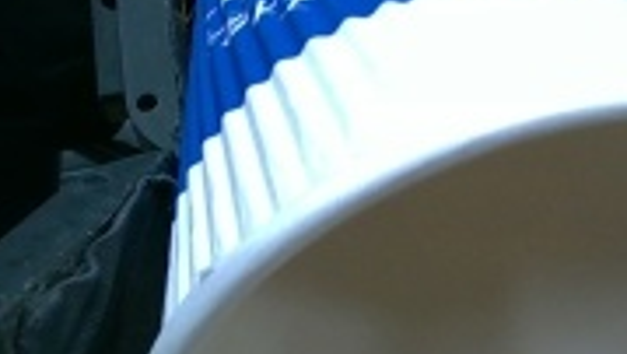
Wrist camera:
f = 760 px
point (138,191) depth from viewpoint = 8 cm
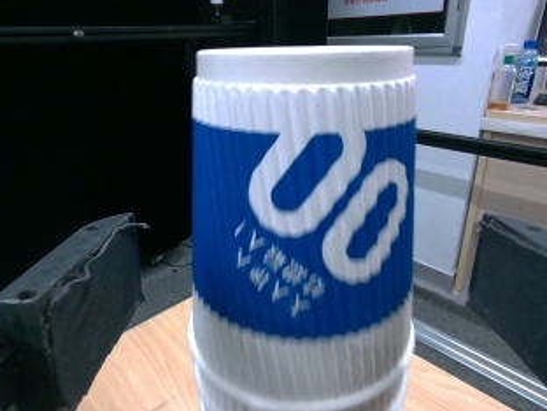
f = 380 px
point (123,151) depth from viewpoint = 135 cm
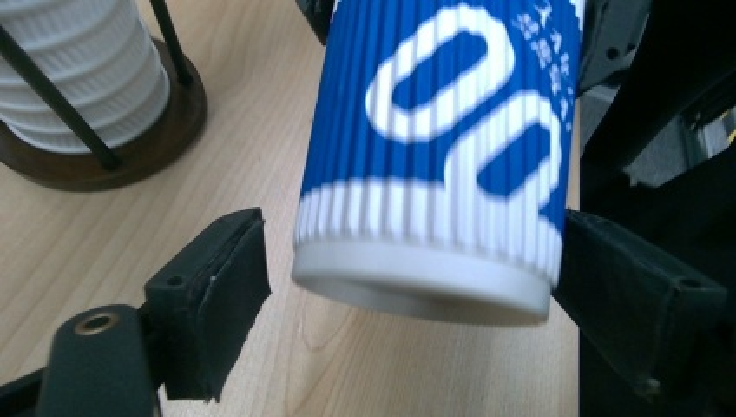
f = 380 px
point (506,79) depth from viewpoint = 8 cm
